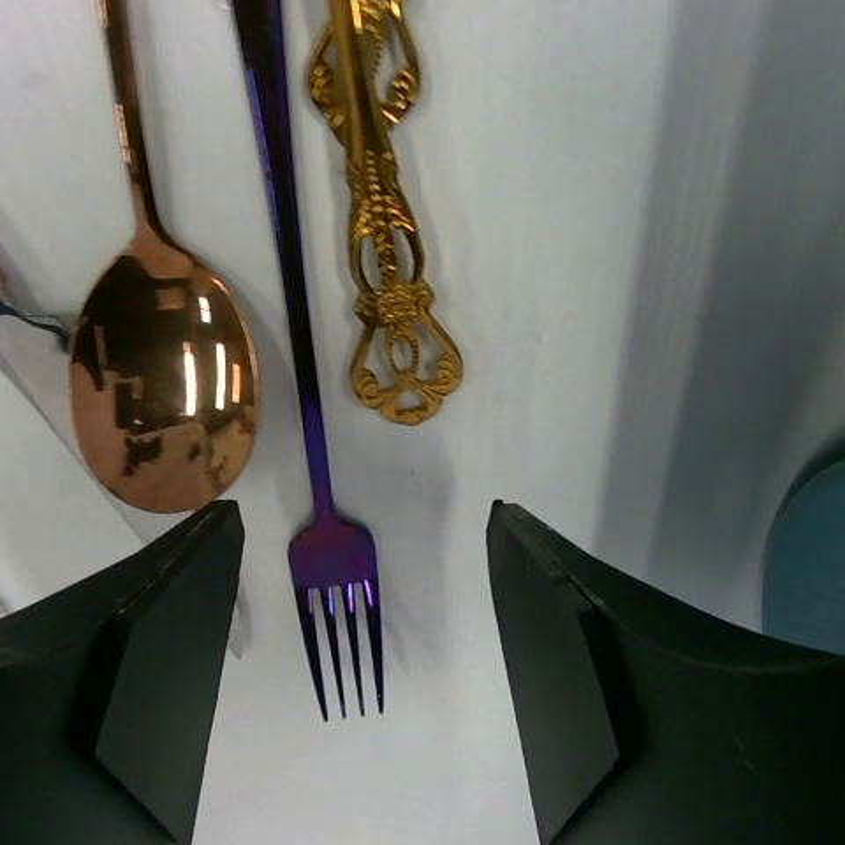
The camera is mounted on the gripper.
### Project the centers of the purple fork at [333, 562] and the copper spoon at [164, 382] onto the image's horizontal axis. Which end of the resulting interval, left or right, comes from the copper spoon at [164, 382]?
left

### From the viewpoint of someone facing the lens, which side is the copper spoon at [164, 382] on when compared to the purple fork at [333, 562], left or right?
right

